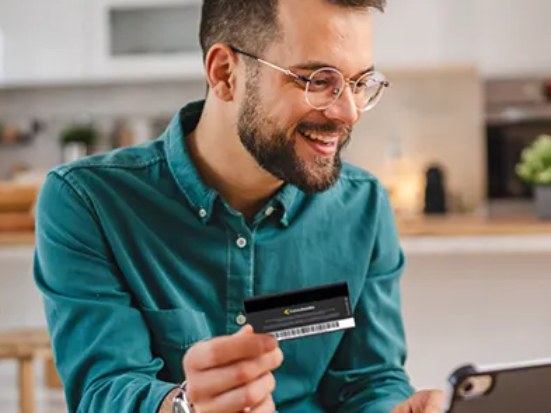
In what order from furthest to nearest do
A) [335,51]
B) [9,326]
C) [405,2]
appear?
[405,2]
[9,326]
[335,51]

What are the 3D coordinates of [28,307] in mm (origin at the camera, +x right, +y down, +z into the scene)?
(-747, 307, 3268)

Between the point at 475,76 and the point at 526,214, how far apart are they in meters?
0.76

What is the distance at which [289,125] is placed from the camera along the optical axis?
1.33 meters

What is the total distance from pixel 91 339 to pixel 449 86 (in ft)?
12.2

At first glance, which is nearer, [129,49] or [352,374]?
[352,374]

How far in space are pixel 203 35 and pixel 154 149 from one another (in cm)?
17

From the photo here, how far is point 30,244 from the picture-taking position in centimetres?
311

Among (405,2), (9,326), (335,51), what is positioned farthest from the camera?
(405,2)

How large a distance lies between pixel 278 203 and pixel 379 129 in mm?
3440

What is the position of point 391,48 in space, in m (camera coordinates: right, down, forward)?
(0.49, -0.67, 4.38)

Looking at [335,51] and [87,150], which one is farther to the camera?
[87,150]

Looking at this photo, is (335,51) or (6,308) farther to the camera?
(6,308)

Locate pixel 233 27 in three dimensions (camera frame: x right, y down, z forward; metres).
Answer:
(-0.06, -0.24, 1.40)

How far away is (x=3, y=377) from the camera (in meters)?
3.38

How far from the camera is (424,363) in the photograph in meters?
3.09

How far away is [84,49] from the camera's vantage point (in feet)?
15.5

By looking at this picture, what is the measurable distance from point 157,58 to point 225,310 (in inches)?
132

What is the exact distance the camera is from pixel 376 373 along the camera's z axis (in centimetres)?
145

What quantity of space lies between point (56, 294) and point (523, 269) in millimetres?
2004

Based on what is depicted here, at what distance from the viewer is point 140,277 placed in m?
1.37

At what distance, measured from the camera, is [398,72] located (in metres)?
4.59

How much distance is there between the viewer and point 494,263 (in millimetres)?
3051
